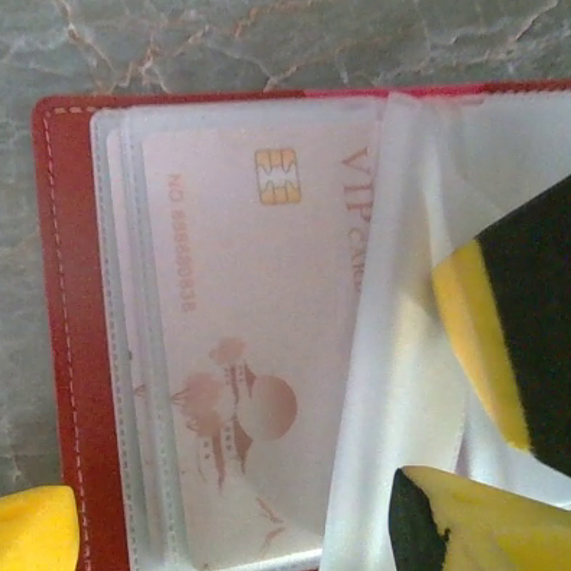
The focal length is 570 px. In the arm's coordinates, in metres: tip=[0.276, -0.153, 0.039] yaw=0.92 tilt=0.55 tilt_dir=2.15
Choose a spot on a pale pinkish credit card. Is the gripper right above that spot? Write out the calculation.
Pale pinkish credit card: at (247, 330)
Where the gripper would land: (216, 471)
Error right in the picture ≈ 0.007 m
Error up in the picture ≈ 0.028 m
Picture right, in the arm's axes = (cos(yaw), sin(yaw)) = (cos(0.92), sin(0.92)) = (0.606, 0.796)
Picture up, in the arm's axes = (-sin(yaw), cos(yaw)) = (-0.796, 0.606)
Move = error right * picture right + error up * picture up = 0.007 * (0.606, 0.796) + 0.028 * (-0.796, 0.606) = (-0.018, 0.023) m
New position = tip + move = (0.276, -0.153) + (-0.018, 0.023) = (0.258, -0.130) m
Length of the move = sqrt((-0.018)^2 + 0.023^2) = 0.029 m
Lined up (within 0.02 m)? 0.029 >= 0.02, so no
